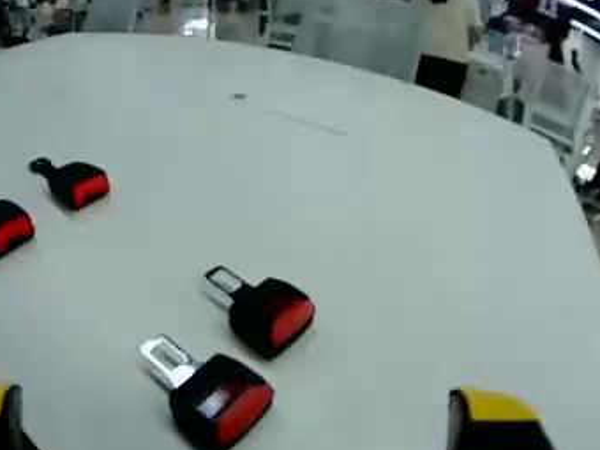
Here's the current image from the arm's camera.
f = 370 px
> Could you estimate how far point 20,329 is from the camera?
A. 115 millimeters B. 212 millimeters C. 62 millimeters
B
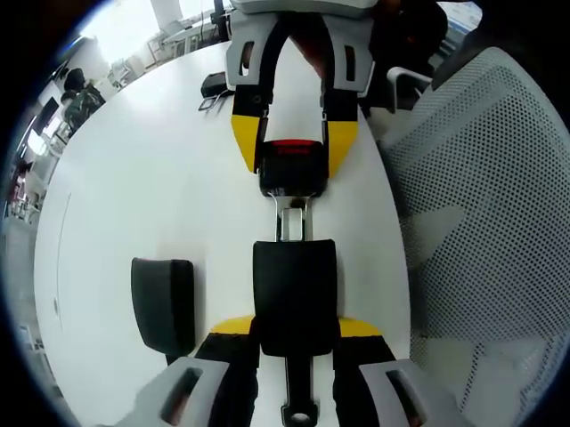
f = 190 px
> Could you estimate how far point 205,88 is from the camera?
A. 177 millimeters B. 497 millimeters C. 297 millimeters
A
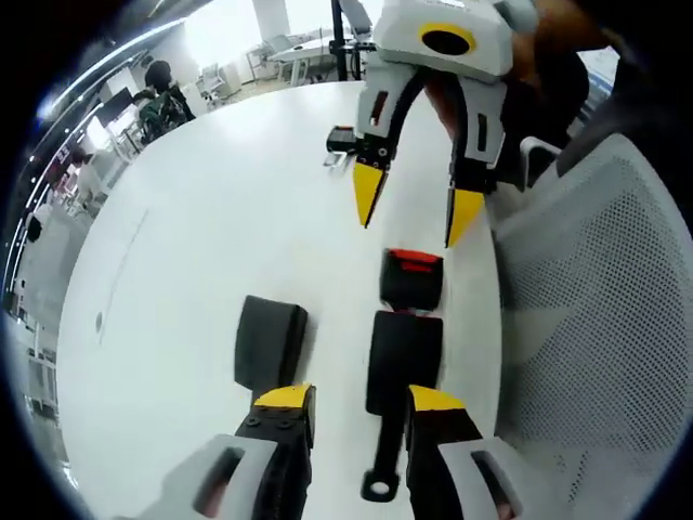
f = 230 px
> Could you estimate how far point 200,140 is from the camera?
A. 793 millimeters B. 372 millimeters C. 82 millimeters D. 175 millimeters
B
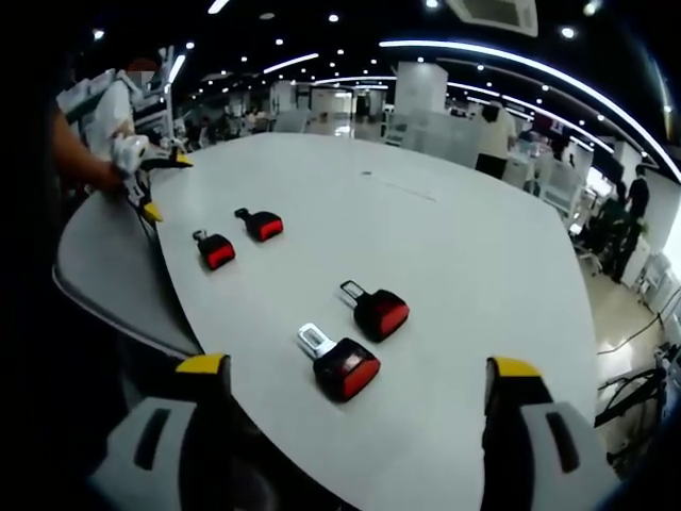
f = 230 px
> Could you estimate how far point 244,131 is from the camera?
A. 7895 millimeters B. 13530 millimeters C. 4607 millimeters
C
